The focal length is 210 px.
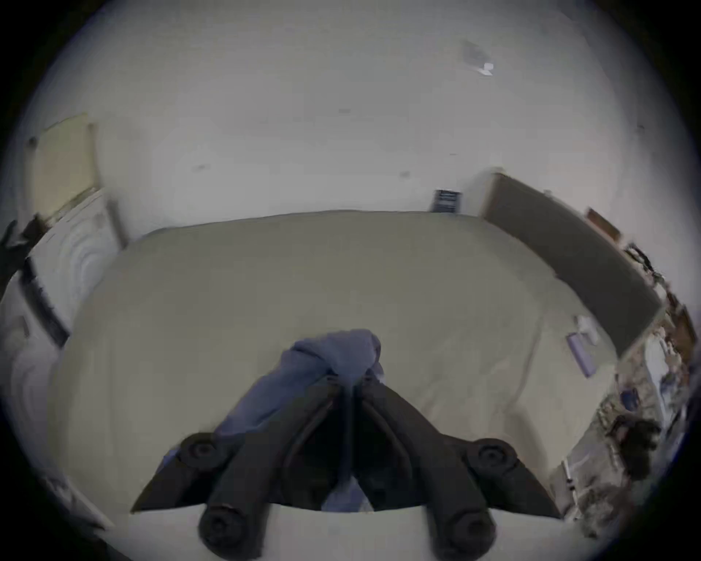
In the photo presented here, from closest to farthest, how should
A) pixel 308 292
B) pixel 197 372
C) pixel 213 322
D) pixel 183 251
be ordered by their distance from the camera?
pixel 197 372, pixel 213 322, pixel 308 292, pixel 183 251

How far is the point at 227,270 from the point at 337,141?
0.698 meters

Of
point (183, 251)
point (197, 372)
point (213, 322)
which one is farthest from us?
point (183, 251)

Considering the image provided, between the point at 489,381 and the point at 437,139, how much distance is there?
106.6 cm

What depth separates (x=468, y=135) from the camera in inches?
32.60

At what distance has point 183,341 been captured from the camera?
1.131 feet

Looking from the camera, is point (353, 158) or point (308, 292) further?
point (353, 158)

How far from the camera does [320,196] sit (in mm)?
923

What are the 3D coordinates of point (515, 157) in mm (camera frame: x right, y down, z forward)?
(1104, -829, 934)

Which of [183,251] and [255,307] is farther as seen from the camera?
[183,251]

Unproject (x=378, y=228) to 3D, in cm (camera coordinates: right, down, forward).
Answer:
(11.3, -21.9, 83.9)

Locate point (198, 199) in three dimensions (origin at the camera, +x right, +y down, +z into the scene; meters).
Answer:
(-0.722, -0.391, 0.763)

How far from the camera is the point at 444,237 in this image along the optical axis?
0.834 meters

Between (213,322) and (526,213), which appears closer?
(213,322)

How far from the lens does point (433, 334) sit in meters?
0.439

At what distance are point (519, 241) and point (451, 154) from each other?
576 millimetres

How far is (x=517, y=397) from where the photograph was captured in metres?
0.310

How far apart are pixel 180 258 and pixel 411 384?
807 mm

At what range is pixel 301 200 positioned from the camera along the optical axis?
91.7cm

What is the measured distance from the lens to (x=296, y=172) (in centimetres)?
82.7

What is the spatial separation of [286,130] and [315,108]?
6.14 inches

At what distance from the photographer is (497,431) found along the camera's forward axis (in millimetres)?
261

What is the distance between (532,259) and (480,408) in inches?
32.56
